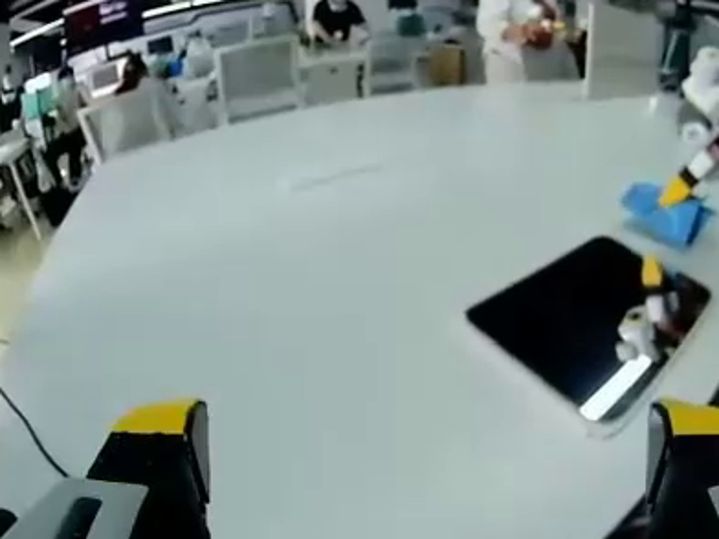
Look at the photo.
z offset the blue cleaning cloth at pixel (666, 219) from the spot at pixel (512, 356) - 79 mm.
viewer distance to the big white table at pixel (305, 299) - 377 mm.
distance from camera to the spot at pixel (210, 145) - 928 mm.
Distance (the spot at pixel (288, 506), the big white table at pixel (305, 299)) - 206 mm.
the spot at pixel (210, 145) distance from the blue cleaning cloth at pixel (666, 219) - 989 mm.
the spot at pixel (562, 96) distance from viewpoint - 1162 mm.
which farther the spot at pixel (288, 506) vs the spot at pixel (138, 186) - The spot at pixel (138, 186).
